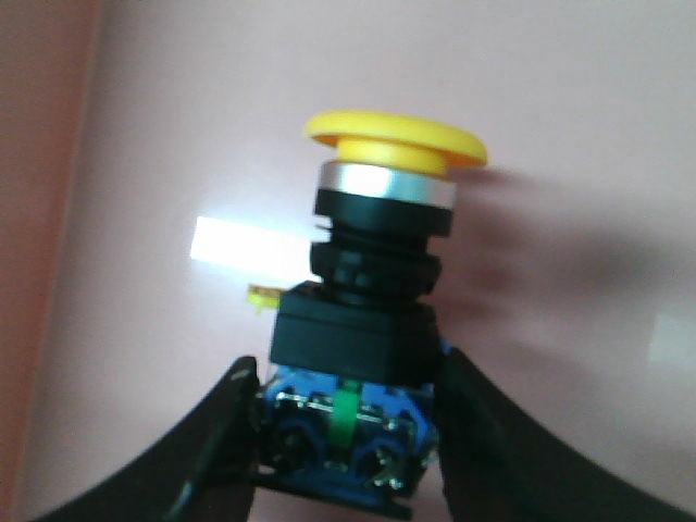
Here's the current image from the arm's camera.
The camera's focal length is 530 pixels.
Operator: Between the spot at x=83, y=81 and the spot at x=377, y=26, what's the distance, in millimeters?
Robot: The 3D distance between the spot at x=83, y=81 and the spot at x=377, y=26 comes to 86 mm.
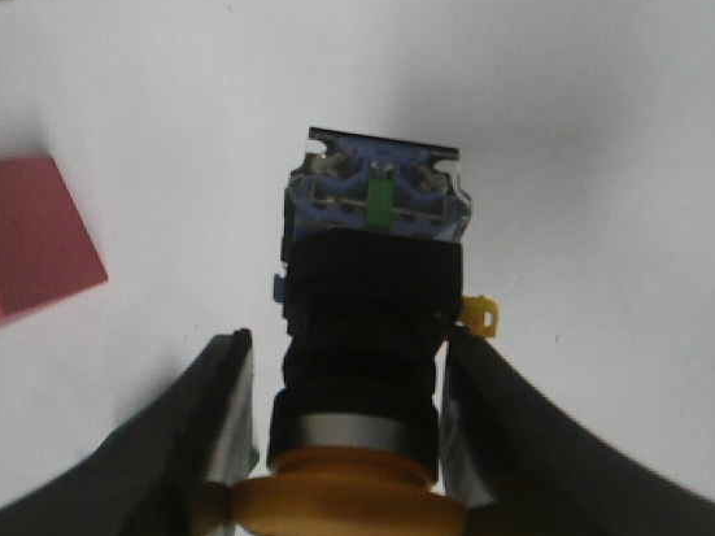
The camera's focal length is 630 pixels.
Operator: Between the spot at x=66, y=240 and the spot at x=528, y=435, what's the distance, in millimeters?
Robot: The 3D distance between the spot at x=66, y=240 and the spot at x=528, y=435 comes to 219 mm.
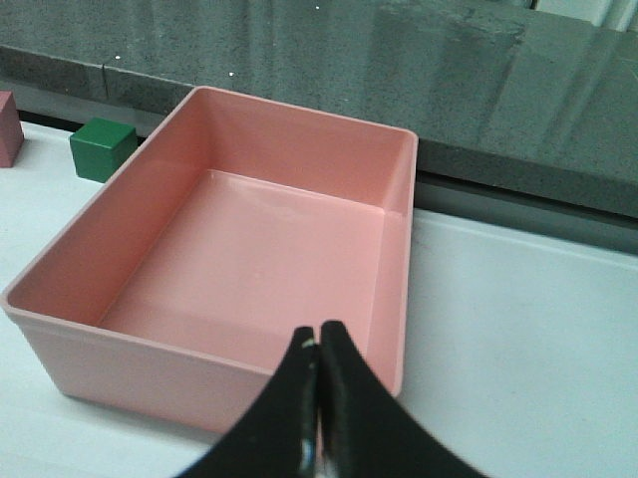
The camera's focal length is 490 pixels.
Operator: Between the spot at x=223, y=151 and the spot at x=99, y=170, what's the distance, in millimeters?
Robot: The 3D distance between the spot at x=223, y=151 and the spot at x=99, y=170 comes to 133 mm.
